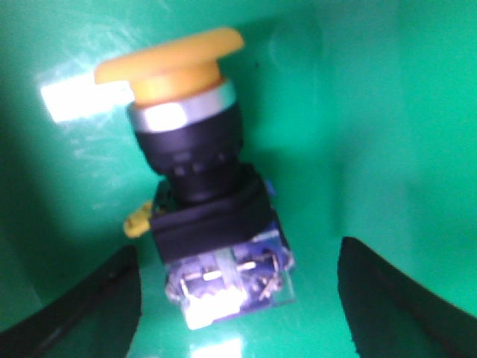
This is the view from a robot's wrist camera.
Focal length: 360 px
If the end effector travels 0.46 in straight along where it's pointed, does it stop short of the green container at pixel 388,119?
yes
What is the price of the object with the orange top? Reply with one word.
Unknown
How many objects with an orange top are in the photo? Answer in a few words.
Just one
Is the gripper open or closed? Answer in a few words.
It is open
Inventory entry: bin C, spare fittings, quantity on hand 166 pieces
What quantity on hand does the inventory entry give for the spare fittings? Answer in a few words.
166 pieces
